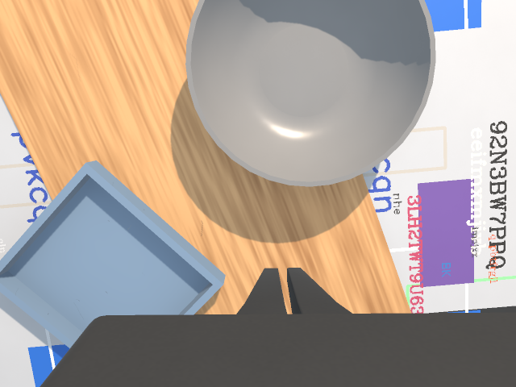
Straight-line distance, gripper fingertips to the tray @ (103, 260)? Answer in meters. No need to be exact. 0.19 m.
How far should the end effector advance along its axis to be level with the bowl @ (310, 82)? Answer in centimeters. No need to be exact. 14 cm.
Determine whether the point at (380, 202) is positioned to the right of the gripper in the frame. Yes.
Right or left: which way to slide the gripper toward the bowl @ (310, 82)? Right.
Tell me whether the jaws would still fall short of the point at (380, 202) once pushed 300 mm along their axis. No.
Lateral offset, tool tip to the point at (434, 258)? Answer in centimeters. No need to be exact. 12 cm to the right.
